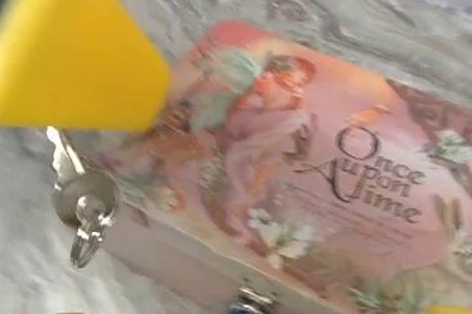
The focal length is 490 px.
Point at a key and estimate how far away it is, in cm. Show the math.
Position in the image: (85, 191)
Edges: (53, 198), (119, 192)
Span in pixels = sqrt((119 - 53)**2 + (198 - 192)**2) = 66 px
Physical span ~ 1.4 cm
Depth = focal length * physical span / span in pixels = 490 * 1.4 / 66 = 10.4 cm
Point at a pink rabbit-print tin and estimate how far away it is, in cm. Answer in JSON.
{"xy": [384, 202], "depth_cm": 27.8}
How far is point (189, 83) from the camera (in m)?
0.326
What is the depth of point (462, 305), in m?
0.240
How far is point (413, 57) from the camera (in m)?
0.506
